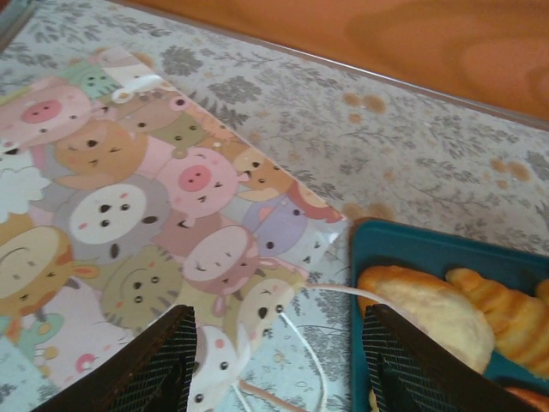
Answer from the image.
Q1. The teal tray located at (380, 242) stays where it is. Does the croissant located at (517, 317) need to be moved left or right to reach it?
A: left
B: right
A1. A

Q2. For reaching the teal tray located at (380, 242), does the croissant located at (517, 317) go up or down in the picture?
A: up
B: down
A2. A

